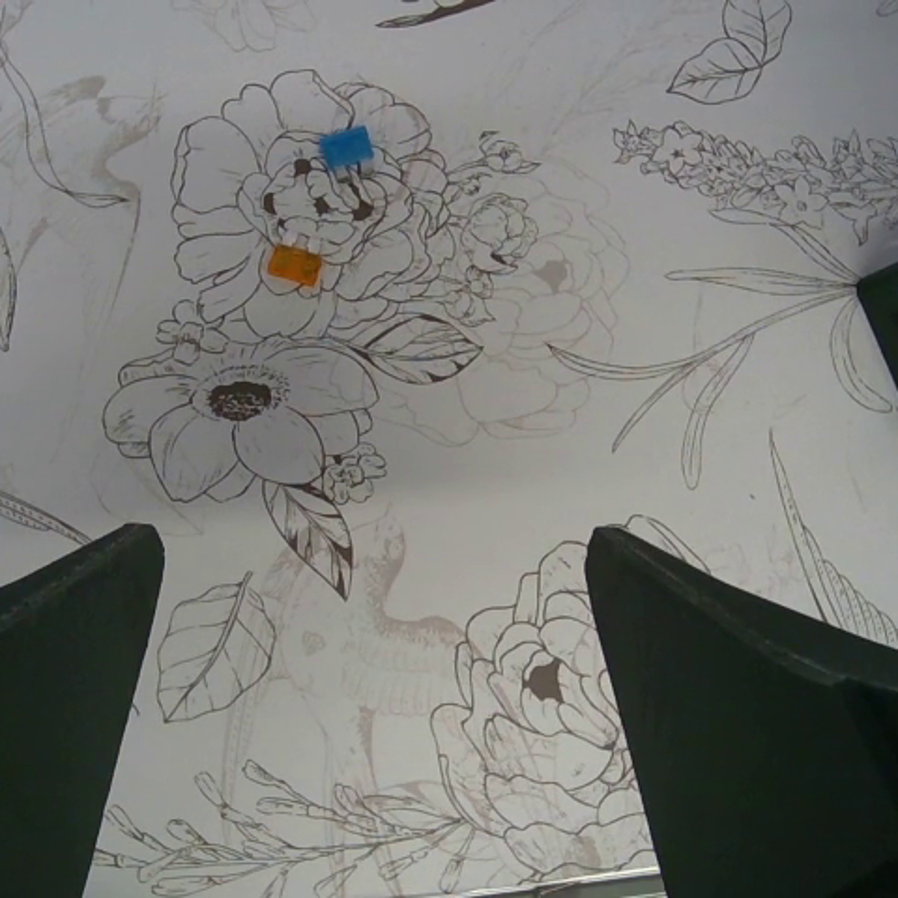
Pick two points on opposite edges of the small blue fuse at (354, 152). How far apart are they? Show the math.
True size ≈ 1.9 cm
Endpoints: (326, 160), (373, 147)
Size in pixels = √((373 − 326)² + (160 − 147)²) = 49 px
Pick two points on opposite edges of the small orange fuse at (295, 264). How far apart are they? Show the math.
True size ≈ 2.0 cm
Endpoints: (270, 256), (320, 272)
Size in pixels = √((320 − 270)² + (272 − 256)²) = 52 px
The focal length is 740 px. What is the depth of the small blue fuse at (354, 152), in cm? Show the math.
Distance = focal length × true size / size in pixels = 740 × 1.9 / 49 = 28.7 cm
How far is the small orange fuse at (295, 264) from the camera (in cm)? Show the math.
Distance = focal length × true size / size in pixels = 740 × 2.0 / 52 = 28.5 cm
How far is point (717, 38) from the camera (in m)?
0.294
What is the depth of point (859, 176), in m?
0.293
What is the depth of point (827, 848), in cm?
7.1
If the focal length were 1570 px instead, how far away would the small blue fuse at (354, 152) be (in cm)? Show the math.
Distance = focal length × true size / size in pixels = 1570 × 1.9 / 49 = 60.9 cm
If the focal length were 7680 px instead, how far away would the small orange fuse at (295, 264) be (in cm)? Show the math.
Distance = focal length × true size / size in pixels = 7680 × 2.0 / 52 = 295.4 cm
